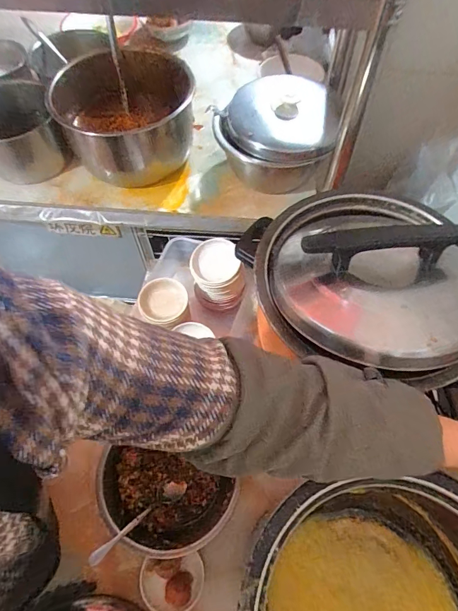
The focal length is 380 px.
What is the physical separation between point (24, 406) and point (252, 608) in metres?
0.30

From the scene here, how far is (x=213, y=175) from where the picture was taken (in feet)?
2.68

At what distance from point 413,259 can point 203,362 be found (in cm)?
34.0

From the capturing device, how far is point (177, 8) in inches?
25.24

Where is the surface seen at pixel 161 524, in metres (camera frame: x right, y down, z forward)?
(-0.105, 0.338, 0.588)

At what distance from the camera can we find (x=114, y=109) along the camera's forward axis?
2.982 feet

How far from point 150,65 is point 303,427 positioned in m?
0.89

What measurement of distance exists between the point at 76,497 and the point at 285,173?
2.305 ft

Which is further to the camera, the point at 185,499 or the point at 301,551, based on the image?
the point at 185,499

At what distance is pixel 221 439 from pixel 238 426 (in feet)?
0.06

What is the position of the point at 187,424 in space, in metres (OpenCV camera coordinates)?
(-0.030, 0.085, 0.272)

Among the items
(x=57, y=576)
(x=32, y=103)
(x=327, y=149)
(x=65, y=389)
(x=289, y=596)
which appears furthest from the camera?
(x=32, y=103)

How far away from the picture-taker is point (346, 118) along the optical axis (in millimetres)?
636

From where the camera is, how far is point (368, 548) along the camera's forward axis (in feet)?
1.63

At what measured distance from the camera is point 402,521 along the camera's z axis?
0.51m

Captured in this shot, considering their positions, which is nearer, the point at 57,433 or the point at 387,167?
the point at 57,433

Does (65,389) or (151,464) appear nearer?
(65,389)

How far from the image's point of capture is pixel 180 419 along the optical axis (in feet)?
0.88

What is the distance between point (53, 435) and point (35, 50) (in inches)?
42.62

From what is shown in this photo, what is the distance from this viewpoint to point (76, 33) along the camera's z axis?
992 mm

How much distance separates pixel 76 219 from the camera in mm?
849

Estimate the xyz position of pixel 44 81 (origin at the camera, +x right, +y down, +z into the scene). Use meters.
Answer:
(-0.433, -0.524, 0.892)

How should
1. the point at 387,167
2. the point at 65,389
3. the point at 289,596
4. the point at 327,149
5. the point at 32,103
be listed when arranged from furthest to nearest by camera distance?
the point at 387,167 → the point at 32,103 → the point at 327,149 → the point at 289,596 → the point at 65,389
